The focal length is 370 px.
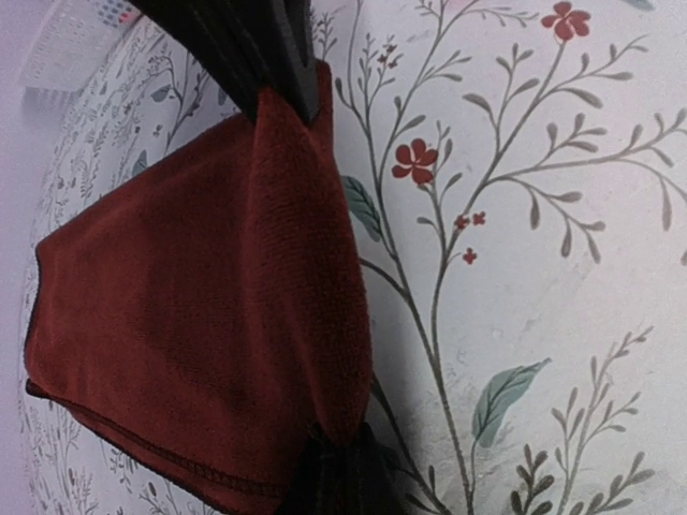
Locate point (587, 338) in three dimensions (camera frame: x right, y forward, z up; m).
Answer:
(0.059, 0.072, -0.021)

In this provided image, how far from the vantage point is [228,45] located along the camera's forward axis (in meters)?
0.074

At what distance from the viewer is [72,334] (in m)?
0.190

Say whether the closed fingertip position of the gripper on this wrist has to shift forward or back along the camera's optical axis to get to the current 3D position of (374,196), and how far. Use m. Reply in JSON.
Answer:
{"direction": "forward", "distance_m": 0.018}

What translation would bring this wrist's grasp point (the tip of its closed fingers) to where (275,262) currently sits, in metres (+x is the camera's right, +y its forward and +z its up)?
(-0.019, 0.008, 0.049)

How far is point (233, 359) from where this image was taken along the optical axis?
0.384 ft

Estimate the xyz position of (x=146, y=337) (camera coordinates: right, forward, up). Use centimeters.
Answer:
(-8.7, 14.6, -3.8)

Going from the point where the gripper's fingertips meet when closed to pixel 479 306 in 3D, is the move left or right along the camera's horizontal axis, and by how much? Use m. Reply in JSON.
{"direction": "right", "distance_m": 0.035}

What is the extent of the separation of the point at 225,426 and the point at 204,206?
3.37 inches

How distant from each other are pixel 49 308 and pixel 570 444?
0.323 m

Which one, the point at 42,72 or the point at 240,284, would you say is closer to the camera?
the point at 240,284

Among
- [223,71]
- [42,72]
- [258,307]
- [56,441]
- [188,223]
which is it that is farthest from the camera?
[42,72]

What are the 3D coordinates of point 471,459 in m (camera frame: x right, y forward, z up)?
(0.034, 0.079, -0.053)

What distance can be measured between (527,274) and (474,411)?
3.7 cm

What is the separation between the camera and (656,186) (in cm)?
6.8

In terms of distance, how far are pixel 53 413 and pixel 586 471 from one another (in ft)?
1.205

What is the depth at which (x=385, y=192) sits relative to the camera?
0.361ft

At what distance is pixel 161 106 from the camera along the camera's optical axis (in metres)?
0.213

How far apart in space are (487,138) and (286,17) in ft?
0.209

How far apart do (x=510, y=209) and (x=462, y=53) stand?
0.192 ft

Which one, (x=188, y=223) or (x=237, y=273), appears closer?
(x=237, y=273)

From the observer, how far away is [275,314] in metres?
0.104

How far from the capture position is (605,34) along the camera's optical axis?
80 millimetres

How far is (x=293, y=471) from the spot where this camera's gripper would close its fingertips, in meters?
0.022

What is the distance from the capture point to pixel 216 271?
0.130m

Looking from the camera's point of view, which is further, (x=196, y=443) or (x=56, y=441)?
(x=56, y=441)

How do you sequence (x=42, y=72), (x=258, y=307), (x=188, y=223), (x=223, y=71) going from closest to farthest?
(x=223, y=71) → (x=258, y=307) → (x=188, y=223) → (x=42, y=72)
